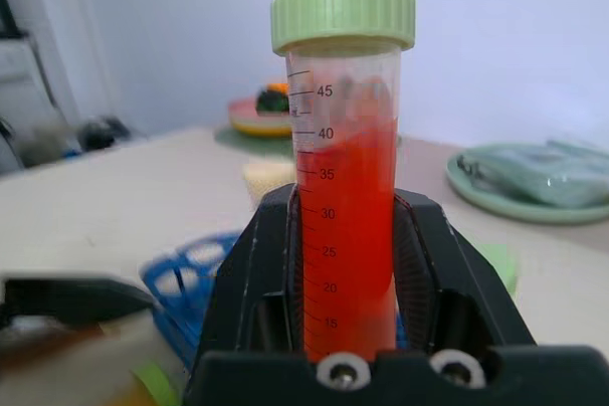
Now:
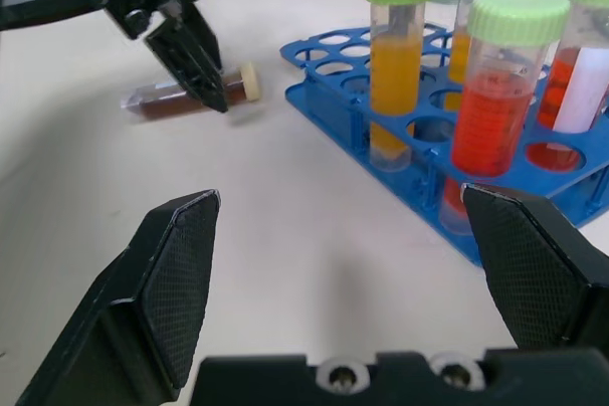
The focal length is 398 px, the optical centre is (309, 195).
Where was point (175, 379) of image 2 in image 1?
on the gripper
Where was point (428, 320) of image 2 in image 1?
out of view
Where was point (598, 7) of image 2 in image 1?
hidden
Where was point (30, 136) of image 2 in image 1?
out of view
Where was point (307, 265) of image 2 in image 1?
out of view
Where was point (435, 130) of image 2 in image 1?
out of view
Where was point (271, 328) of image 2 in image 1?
out of view
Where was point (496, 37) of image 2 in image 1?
hidden
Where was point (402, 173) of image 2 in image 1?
out of view
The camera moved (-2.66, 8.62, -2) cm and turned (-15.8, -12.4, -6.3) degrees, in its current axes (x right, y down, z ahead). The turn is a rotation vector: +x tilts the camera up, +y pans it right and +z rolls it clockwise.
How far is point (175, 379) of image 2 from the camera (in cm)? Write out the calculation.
Same point in image 1: it moves with the camera, so can't triangulate
Depth by eye ≈ 6.9 cm
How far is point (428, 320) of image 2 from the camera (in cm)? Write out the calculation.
Same point in image 1: out of view, so can't triangulate
Depth by eye ≈ 17.0 cm
